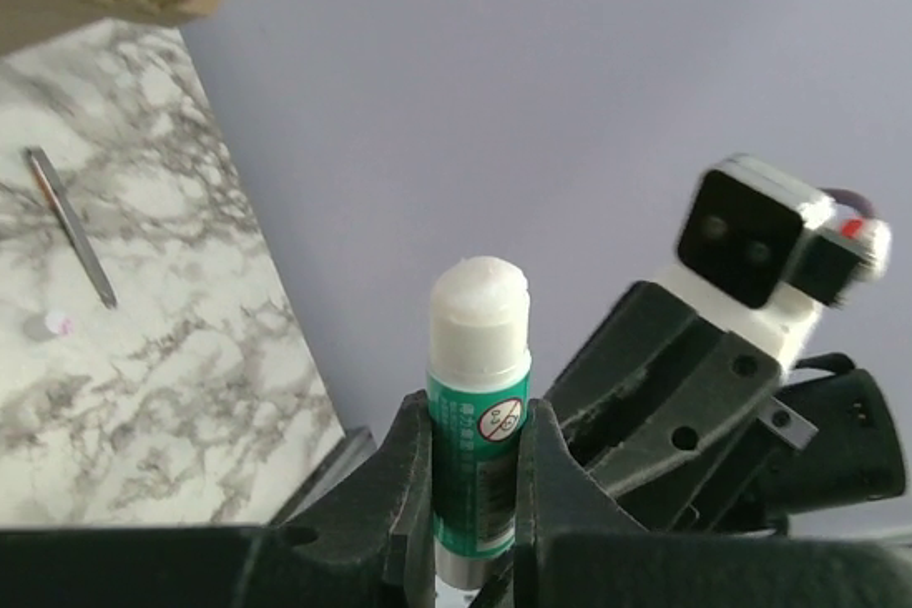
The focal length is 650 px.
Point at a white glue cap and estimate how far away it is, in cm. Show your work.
Position in the image: (479, 304)
Opposite edges: (480, 258), (480, 389)
Apparent size = 389 - 258 = 131 px
Real size ≈ 2.3 cm
Distance from the camera = focal length × real size / apparent size = 650 × 2.3 / 131 = 11.4 cm
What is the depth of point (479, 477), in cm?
12.4
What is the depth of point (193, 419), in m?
0.585
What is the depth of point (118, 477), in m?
0.498
